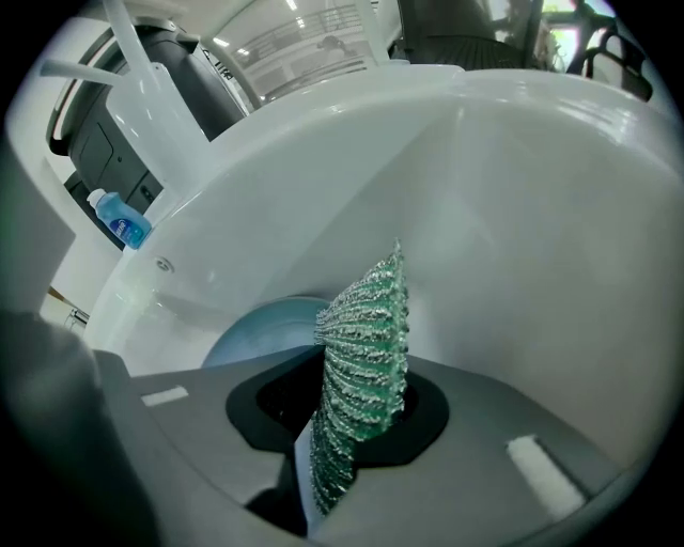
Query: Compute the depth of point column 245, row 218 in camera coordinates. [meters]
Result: about 0.095 m
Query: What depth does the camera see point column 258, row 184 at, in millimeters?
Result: about 80 mm
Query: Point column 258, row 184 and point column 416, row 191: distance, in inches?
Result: about 3.5 in
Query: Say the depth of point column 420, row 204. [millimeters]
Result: about 86 mm
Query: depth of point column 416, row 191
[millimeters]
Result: about 80 mm
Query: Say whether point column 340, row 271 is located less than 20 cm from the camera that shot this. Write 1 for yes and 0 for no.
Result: 1
